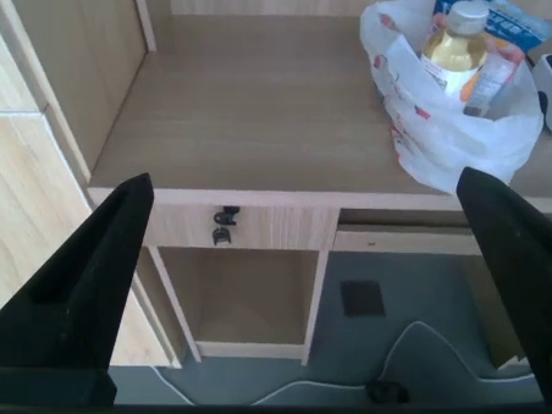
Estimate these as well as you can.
### Provide the 3D position vector of the bottle in the camera's frame, axes x right, y down, z forward, in centimetres.
(21.4, -17.0, 44.6)

